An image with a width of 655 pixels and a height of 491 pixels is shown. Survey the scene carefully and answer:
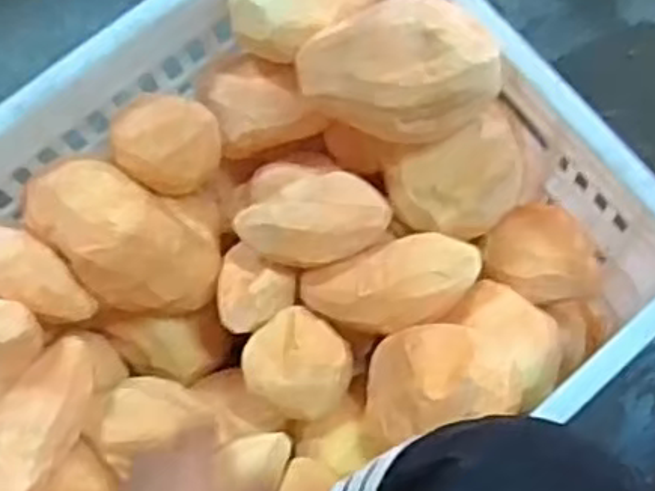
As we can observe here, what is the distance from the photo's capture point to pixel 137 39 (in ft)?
1.972

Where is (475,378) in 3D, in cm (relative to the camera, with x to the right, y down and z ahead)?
(8.6, 7.8, 52.9)

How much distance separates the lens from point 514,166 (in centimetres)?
57.7

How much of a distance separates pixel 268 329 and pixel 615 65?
459mm

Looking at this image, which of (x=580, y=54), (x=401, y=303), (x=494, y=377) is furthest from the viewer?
(x=580, y=54)

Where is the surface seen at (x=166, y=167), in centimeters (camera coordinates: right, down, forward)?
(-10.3, -5.0, 61.7)

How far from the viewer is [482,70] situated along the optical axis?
0.532m

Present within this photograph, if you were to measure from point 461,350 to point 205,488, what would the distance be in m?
0.165

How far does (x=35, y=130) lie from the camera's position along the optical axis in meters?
0.608

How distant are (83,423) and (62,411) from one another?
0.064 feet

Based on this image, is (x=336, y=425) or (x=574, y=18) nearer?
(x=336, y=425)

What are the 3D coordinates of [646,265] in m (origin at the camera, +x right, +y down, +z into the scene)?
(0.208, 0.013, 0.582)

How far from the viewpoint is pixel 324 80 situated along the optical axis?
0.550m

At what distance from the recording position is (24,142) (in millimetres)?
611

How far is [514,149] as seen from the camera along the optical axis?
1.922 feet

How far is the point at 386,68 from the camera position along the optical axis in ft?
1.746

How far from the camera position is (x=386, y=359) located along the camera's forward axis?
580 millimetres

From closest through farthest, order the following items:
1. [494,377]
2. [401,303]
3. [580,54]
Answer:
1. [494,377]
2. [401,303]
3. [580,54]

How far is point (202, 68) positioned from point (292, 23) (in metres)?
0.113

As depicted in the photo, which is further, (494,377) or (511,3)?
(511,3)

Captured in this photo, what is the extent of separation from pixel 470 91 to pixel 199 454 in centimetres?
25.9

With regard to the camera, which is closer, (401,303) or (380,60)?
(380,60)

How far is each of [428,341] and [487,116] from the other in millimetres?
149
